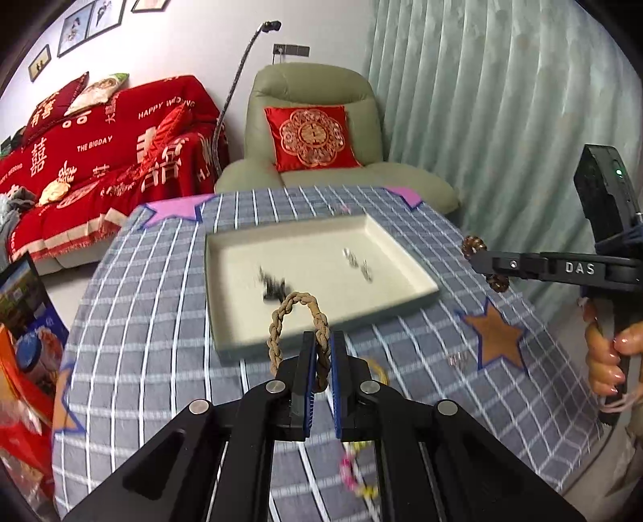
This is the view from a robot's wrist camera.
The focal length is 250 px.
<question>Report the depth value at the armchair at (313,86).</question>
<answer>~105.8 cm</answer>
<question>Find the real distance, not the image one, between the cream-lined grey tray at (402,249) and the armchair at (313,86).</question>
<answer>~121.0 cm</answer>
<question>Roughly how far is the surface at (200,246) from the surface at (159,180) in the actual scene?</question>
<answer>~63.5 cm</answer>
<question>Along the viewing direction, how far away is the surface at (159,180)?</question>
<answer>~73.8 cm</answer>
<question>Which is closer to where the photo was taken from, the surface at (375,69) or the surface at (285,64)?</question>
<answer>the surface at (285,64)</answer>
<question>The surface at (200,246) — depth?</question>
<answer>~37.6 cm</answer>
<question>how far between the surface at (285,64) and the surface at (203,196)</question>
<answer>~109.6 cm</answer>
